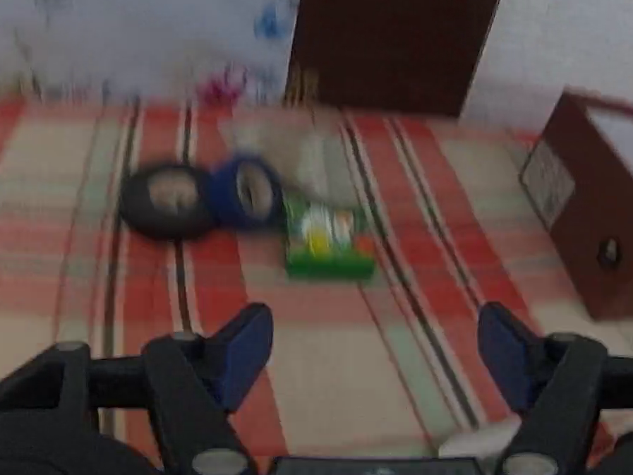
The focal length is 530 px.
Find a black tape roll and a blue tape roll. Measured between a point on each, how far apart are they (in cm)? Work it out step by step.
Black tape roll: pixel (165, 202), depth ≈ 34.8 cm
Blue tape roll: pixel (243, 190), depth ≈ 36.0 cm
Offset across the image ≈ 5.5 cm
Depth offset = 36.0 - 34.8 = 1.2 cm
Straight-line distance = sqrt(offset across the image^2 + depth offset^2) = sqrt(5.5^2 + 1.2^2) = 5.6 cm
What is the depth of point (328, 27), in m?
0.501
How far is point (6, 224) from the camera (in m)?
0.305
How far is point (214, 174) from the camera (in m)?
0.355
